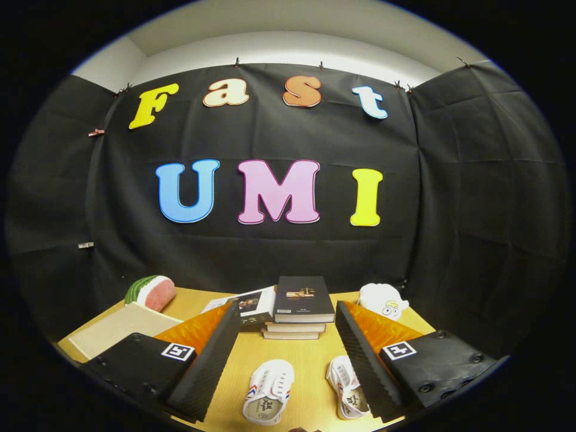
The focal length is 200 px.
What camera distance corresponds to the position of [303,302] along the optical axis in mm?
492

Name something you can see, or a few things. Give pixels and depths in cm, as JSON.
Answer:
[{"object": "pale wooden table", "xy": [311, 351], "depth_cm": 39.5}]

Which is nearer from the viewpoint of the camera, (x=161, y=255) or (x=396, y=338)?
(x=396, y=338)

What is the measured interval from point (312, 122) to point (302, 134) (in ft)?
0.323

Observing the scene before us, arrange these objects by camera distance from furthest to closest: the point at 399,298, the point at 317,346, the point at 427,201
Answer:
the point at 427,201 → the point at 399,298 → the point at 317,346

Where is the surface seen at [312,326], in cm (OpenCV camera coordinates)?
(6.4, 33.7, 44.4)

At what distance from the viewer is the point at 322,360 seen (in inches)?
13.89

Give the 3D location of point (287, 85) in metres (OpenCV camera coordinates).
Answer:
(-0.009, -0.775, 0.801)

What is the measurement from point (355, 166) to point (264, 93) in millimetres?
616

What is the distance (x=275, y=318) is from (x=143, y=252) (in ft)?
2.591

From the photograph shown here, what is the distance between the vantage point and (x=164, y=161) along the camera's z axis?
775mm

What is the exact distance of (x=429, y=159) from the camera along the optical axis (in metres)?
0.852

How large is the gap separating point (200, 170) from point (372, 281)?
1.057 meters

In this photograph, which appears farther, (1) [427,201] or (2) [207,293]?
(1) [427,201]

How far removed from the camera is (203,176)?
79.9 cm

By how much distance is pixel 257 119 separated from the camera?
802mm

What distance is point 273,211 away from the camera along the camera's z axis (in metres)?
0.841

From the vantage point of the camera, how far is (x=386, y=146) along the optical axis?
2.886ft
